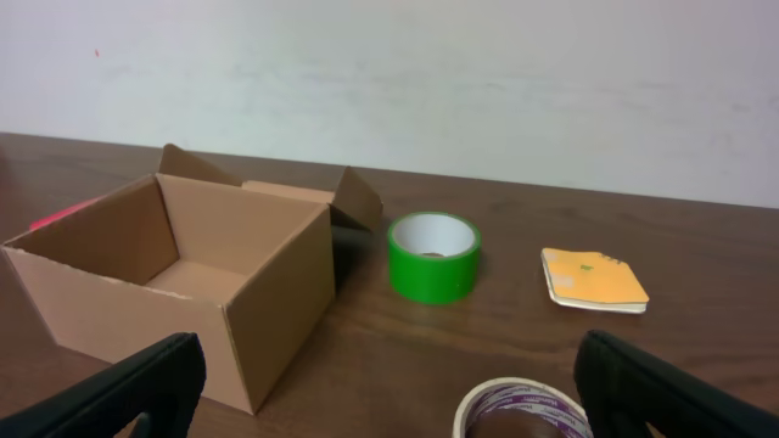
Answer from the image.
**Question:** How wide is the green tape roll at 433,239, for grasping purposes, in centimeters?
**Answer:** My estimate is 8.1 cm.

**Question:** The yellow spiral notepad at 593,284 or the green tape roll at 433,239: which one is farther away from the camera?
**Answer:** The green tape roll is farther.

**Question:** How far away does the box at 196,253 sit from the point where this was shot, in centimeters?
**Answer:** The box at 196,253 sits about 41.0 cm away.

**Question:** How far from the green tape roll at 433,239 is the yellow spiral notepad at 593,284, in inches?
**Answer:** Close to 6.2 in.

